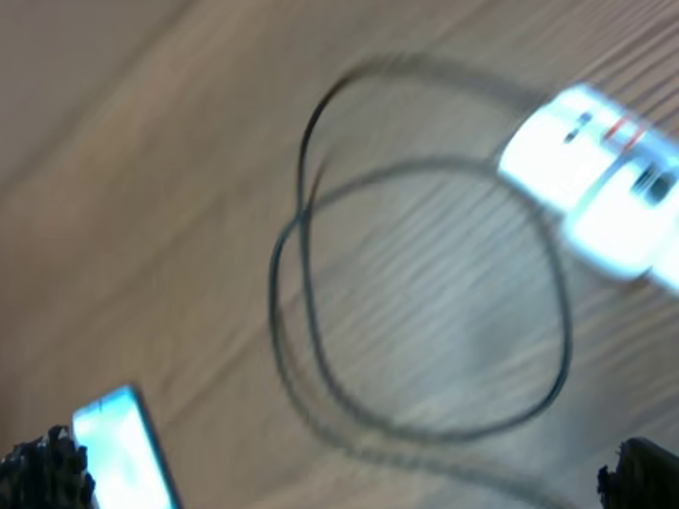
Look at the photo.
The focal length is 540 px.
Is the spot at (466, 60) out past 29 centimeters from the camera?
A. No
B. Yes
B
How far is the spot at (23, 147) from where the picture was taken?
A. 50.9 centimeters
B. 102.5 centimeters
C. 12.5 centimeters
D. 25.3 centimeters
A
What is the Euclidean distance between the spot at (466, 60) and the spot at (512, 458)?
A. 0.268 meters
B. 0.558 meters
A
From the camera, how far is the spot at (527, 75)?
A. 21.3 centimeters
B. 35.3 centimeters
B
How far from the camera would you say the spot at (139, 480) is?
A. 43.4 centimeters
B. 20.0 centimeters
A
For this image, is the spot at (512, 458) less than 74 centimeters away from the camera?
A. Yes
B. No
A
